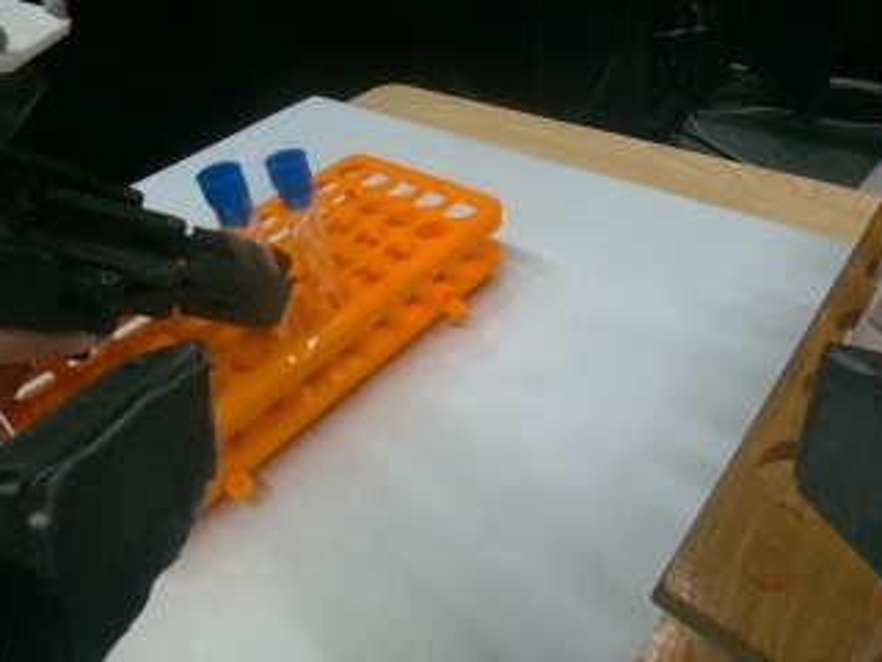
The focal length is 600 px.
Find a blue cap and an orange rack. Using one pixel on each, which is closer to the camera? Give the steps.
Blue cap: at (221, 177), depth ≈ 20.8 cm
Orange rack: at (412, 227), depth ≈ 31.0 cm
Comparison: 20.8 < 31.0
Closer: blue cap
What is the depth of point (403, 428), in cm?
27.5
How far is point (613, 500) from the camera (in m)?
0.24
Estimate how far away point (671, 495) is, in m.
0.23
